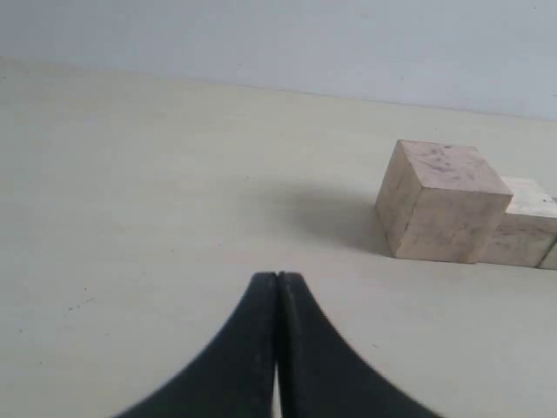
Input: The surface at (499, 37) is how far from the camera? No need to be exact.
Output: 60 cm
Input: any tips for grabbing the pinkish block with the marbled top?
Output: grip it evenly by opposite sides
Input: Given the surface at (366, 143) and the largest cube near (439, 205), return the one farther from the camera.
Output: the surface at (366, 143)
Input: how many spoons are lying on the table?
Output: none in view
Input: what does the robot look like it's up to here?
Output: it seems to be getting ready to pick up or move blocks on a table.
